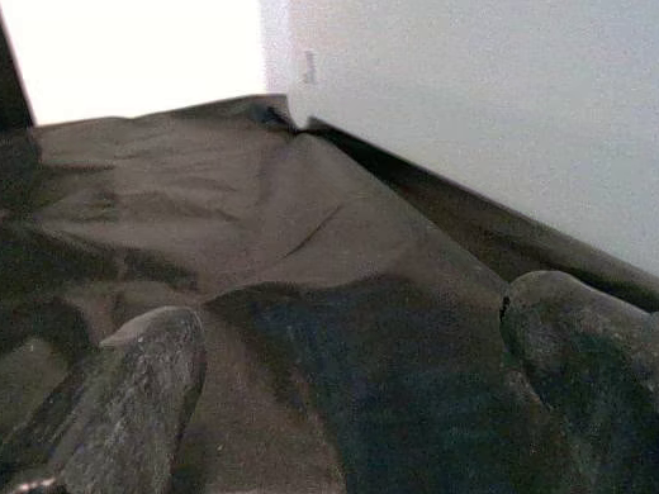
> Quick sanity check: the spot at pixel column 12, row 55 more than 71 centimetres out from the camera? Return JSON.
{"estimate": false}
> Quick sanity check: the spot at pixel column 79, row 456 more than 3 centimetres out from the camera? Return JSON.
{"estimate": true}
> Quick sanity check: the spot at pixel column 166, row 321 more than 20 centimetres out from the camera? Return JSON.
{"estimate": false}
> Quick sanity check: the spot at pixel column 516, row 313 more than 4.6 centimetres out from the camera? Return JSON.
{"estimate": true}
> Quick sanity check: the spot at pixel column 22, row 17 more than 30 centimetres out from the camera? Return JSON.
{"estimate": true}
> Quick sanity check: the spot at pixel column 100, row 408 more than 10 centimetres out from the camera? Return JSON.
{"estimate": false}
